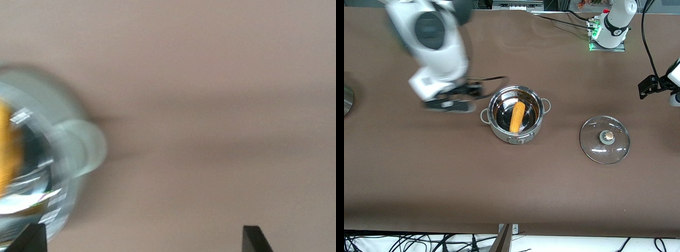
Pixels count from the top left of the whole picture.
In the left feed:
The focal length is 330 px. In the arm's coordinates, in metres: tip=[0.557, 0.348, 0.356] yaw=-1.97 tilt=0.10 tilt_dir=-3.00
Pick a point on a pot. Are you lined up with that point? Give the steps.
Pot: pixel (60, 124)
Going straight down, the gripper lands at: (147, 103)
Offset right in the image ≈ -0.113 m
Offset up in the image ≈ -0.008 m
Image right, in the arm's axes = (cos(yaw), sin(yaw)) = (cos(-1.97), sin(-1.97)) = (-0.389, -0.921)
Image up, in the arm's axes = (-sin(yaw), cos(yaw)) = (0.921, -0.389)
Move = offset right * image right + offset up * image up = -0.113 * (-0.389, -0.921) + (-0.008) * (0.921, -0.389) = (0.037, 0.107) m
New position = tip + move = (0.557, 0.348) + (0.037, 0.107) = (0.594, 0.455) m
Length of the move = sqrt(0.037^2 + 0.107^2) = 0.113 m
Lined up (within 0.02 m)? 0.113 >= 0.02, so no
